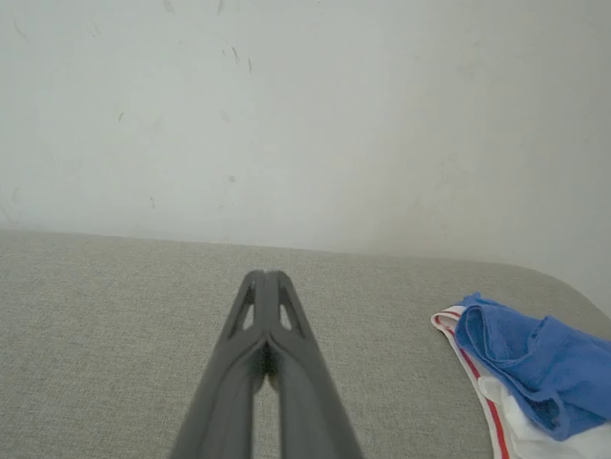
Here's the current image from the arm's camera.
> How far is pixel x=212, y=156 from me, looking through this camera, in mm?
521 millimeters
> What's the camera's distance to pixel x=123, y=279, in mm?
349 millimeters
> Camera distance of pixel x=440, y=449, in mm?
235 millimeters
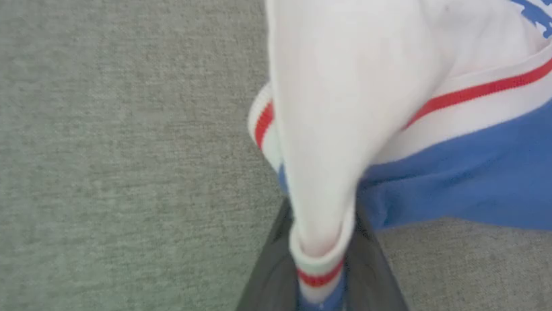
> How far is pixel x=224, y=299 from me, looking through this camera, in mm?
105 millimeters
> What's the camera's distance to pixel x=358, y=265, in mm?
68 millimeters
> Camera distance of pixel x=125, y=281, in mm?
103 millimeters
